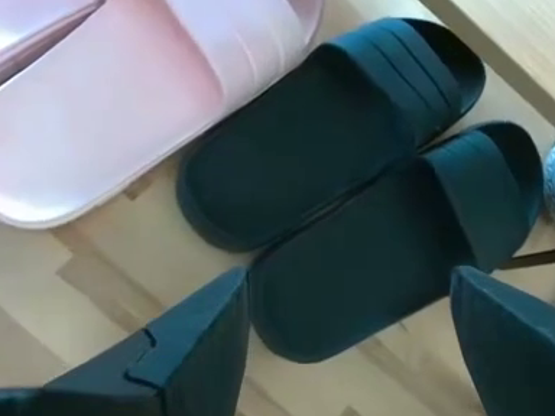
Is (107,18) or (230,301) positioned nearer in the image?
(230,301)

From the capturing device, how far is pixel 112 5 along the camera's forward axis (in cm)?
26.7

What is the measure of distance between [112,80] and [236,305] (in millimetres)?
210

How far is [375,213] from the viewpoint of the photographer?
0.950ft

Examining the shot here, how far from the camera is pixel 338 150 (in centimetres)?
29.0

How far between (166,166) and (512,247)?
0.731 feet

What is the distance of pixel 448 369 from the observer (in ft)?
1.029

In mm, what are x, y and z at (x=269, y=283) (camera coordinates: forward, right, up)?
(270, -4, -43)

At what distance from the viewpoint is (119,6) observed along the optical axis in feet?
0.871

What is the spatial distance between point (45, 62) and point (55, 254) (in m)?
0.105

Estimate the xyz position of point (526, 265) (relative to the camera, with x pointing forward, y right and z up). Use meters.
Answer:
(0.308, 0.171, -0.039)

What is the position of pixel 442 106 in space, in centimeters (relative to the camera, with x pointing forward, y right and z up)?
(30.0, 10.9, 6.7)

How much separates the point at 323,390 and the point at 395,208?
0.122m

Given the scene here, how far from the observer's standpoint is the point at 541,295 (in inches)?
13.49

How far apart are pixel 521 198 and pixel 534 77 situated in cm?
12.2

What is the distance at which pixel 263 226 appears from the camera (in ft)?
0.903

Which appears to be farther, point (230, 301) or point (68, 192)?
point (68, 192)

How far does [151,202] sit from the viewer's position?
0.293 metres

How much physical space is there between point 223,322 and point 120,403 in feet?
0.110

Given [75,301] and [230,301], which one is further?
[75,301]

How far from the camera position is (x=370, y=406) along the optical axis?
0.296 metres
